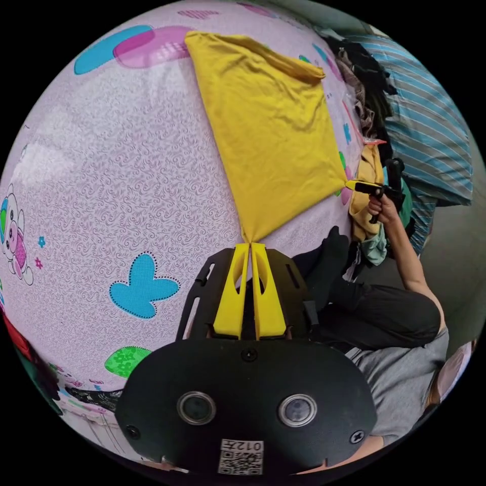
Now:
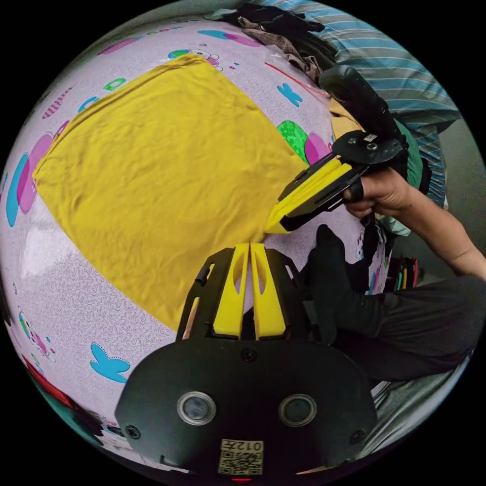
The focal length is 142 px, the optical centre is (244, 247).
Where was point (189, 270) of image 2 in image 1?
[285, 211]
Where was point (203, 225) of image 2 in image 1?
[300, 189]
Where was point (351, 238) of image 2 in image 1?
hidden
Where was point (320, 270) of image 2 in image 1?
[332, 249]
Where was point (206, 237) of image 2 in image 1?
[298, 197]
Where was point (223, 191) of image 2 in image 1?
[312, 177]
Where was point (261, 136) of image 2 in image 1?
[331, 156]
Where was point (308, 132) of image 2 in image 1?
[346, 165]
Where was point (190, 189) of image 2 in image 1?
[302, 165]
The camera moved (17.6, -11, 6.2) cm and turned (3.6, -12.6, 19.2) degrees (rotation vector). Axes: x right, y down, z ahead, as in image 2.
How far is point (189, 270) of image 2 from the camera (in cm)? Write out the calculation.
In image 1: (285, 211)
Lens distortion: small
With the camera's turn undone = (285, 211) rotated by (-3.6, 12.6, -19.2) degrees = (306, 200)
Disparity in x = 306 − 189 = 117 px
Pixels from centre = 306 − 244 = 62 px
Depth = (focal length × move right − pixels from centre × move ahead) ÷ disparity = (142 × 17.6 − 62 × 6.2) ÷ 117 = (2499.2 − 384.4) ÷ 117 = 2114.8 ÷ 117 = 18.1 cm
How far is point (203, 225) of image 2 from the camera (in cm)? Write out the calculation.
In image 1: (300, 189)
Lens distortion: too large to triangulate
Estimated depth ≈ 17.7 cm
